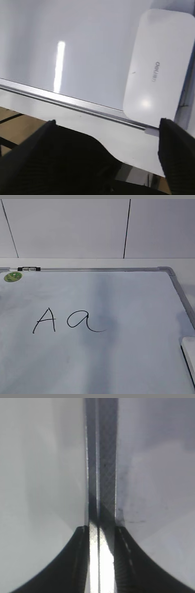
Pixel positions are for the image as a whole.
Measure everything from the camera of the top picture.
From this vantage point, how far off is the eraser at (159,69)? Reply in plain English.
21.9 cm from the camera.
Compute the depth of the spot at pixel (95,135) in camera coordinates. Reply in plain English.
Maybe 31.6 cm.
The spot at pixel (135,21) or the spot at pixel (135,157), farther from camera? Reply in plain English.
The spot at pixel (135,157) is the more distant one.
How far do you reckon the spot at pixel (135,157) is from the eraser at (159,69)? Reply in plain English.
It comes to 14.4 cm.
Out of the spot at pixel (170,137) and the spot at pixel (74,50), which one is the farther away? Reply in plain English.
Farther: the spot at pixel (74,50)
